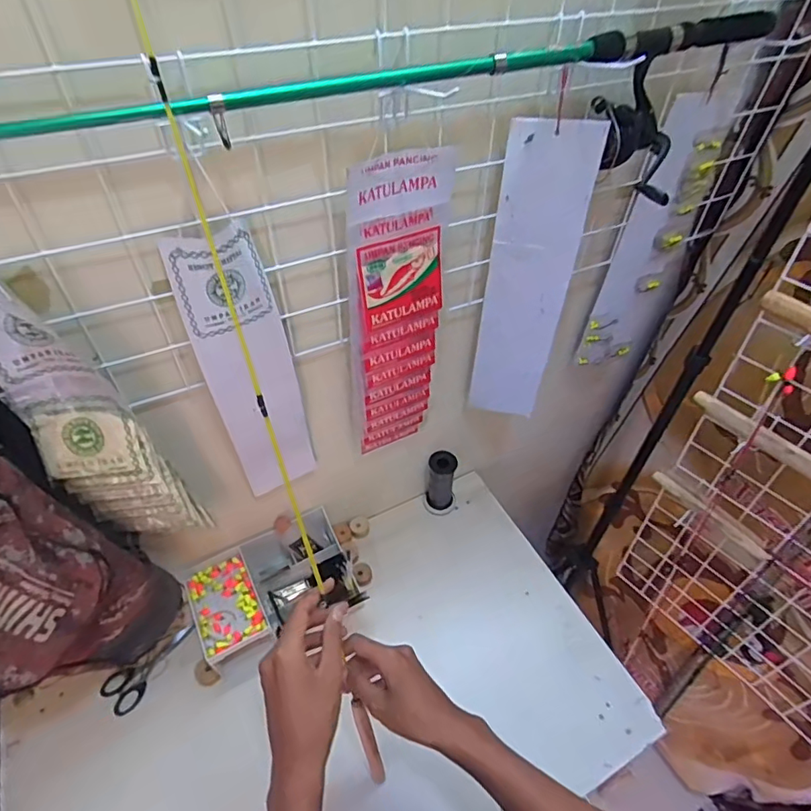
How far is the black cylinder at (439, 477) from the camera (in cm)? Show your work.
Edges: (444, 450), (437, 511)
True span ≈ 11.1 cm
Apparent span = √((444 - 437)² + (511 - 450)²) = 61 px
Focal length ≈ 510 px
Depth = focal length × true span / apparent span = 510 × 11.1 / 61 = 92.8 cm
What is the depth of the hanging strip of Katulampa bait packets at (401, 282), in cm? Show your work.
Edges: (401, 151), (401, 440)
True span ≈ 34.9 cm
Apparent span = 440 - 151 = 289 px
Depth = focal length × true span / apparent span = 510 × 34.9 / 289 = 61.6 cm
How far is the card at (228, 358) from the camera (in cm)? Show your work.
Edges: (190, 237), (273, 490)
True span ≈ 29.3 cm
Apparent span = √((273 - 190)² + (490 - 237)²) = 266 px
Depth = focal length × true span / apparent span = 510 × 29.3 / 266 = 56.2 cm
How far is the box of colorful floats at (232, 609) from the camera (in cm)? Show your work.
Edges: (208, 563), (240, 649)
True span ≈ 13.7 cm
Apparent span = √((240 - 208)² + (649 - 563)²) = 92 px
Depth = focal length × true span / apparent span = 510 × 13.7 / 92 = 75.9 cm
